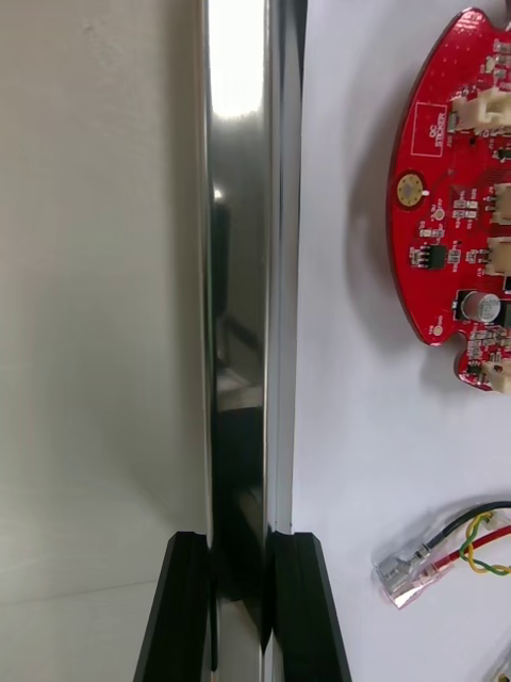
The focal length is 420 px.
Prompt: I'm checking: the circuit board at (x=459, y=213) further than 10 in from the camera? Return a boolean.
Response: False

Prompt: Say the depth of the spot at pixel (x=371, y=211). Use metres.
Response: Estimated at 0.122 m.

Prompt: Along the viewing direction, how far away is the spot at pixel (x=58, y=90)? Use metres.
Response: 0.092 m from the camera.

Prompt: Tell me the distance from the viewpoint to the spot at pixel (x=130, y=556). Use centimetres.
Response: Roughly 12.5 cm from the viewpoint.

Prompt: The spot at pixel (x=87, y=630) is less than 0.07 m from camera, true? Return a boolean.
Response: False

